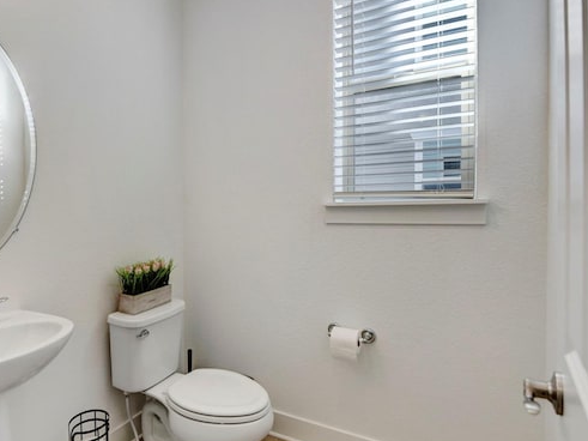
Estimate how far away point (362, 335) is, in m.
1.718
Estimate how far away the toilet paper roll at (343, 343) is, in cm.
168.2
